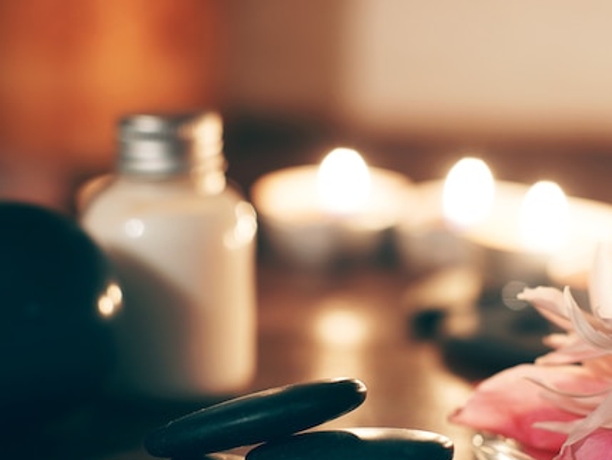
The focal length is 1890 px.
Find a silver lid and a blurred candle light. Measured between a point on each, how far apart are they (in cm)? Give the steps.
Silver lid: at (170, 143), depth ≈ 38.5 cm
Blurred candle light: at (328, 209), depth ≈ 54.5 cm
Difference across the image ≈ 2.8 cm
Depth difference = 54.5 - 38.5 = 16.0 cm
Straight-line distance = sqrt(difference across the image^2 + depth difference^2) = sqrt(2.8^2 + 16.0^2) = 16.2 cm
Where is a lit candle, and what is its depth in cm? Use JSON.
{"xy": [545, 235], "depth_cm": 49.0}
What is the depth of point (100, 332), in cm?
36.5
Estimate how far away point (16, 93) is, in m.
0.678
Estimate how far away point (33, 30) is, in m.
0.663
